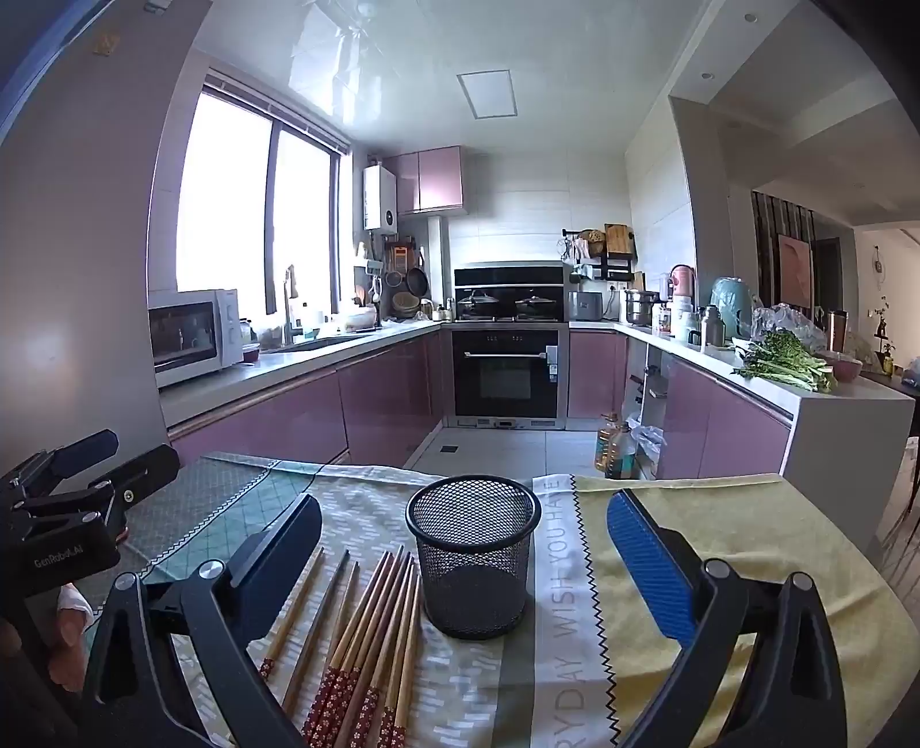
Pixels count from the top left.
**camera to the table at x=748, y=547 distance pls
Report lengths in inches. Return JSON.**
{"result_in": 9.7}

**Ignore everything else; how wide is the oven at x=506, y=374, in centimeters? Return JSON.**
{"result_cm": 82.5}

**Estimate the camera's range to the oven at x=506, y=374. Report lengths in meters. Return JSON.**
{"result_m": 2.531}

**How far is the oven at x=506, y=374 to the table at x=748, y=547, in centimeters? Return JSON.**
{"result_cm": 230.7}

